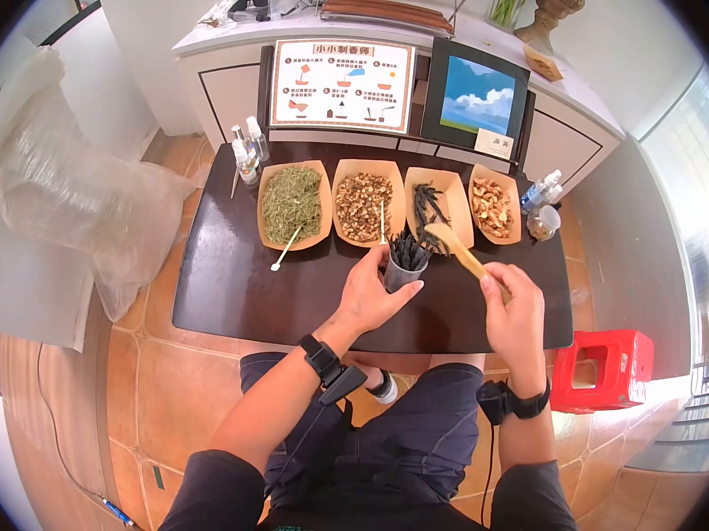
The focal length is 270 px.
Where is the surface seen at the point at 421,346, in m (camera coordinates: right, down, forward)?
(0.140, 0.168, 0.538)

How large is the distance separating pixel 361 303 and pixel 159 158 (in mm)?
1515

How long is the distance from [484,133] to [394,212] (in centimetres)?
30.6

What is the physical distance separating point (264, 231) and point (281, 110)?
28.5cm

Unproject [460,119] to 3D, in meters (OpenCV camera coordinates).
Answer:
(0.229, -0.317, 0.495)

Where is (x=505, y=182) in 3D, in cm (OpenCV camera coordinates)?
(32.0, -17.9, 49.3)

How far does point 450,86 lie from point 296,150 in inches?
26.46

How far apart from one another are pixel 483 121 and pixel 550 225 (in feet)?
0.878

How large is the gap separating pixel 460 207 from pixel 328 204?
0.238m

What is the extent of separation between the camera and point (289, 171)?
0.450 metres

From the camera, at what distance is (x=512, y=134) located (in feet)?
1.647

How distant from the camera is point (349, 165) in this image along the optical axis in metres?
0.477

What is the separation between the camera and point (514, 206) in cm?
47.7

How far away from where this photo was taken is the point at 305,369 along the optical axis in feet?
1.061

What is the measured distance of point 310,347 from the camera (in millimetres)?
342

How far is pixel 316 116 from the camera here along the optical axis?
508 millimetres

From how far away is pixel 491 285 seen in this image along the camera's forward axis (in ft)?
0.940

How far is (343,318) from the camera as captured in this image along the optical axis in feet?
1.190
